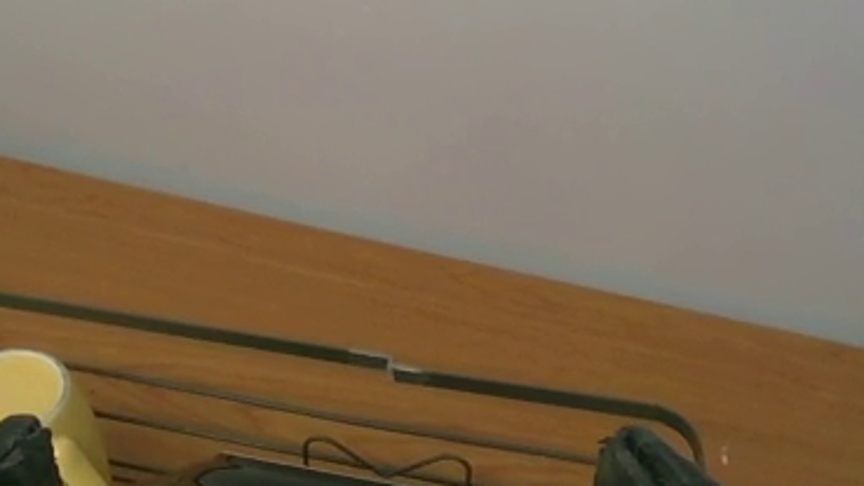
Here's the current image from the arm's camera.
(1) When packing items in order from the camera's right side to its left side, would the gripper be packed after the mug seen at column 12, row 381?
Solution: no
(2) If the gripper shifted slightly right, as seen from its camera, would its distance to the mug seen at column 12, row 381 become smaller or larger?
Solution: larger
